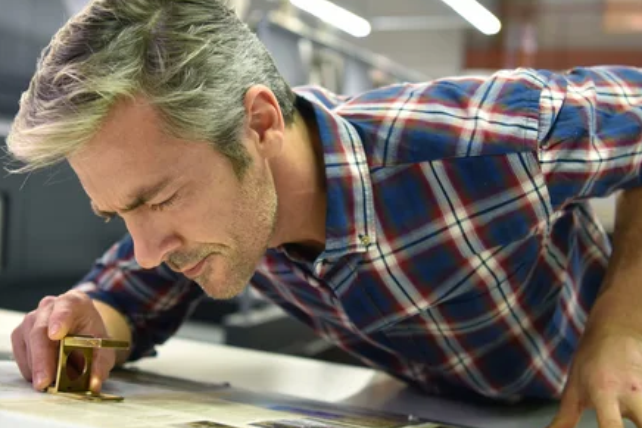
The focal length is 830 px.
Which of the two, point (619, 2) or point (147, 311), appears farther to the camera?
point (619, 2)

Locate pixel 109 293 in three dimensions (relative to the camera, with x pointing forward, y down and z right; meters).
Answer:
(1.35, 0.13, -0.35)

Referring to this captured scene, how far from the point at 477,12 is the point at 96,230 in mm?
4740

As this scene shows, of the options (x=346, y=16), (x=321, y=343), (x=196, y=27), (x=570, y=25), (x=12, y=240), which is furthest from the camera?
(x=570, y=25)

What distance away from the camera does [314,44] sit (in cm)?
450

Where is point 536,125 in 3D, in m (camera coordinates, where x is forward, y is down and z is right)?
(1.10, -0.12, 0.28)

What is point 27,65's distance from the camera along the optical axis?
2.45 metres

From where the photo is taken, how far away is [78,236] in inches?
98.4

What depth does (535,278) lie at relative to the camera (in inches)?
48.8

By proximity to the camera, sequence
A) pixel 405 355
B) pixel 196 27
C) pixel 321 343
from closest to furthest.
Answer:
pixel 196 27 < pixel 405 355 < pixel 321 343

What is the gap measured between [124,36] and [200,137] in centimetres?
15

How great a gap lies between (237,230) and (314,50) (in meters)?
3.59

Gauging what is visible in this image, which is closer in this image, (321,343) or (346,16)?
(321,343)

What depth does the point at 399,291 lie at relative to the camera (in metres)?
1.13

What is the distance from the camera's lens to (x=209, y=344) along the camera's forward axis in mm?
1683

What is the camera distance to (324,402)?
116cm

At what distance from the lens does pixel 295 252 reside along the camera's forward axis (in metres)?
1.22

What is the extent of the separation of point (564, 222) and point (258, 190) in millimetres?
496

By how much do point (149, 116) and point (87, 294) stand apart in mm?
466

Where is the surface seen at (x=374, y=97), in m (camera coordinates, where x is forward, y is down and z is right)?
(1.25, -0.17, 0.08)

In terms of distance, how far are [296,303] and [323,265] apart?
0.89 feet

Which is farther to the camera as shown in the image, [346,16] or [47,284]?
[346,16]

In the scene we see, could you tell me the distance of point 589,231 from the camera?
54.3 inches
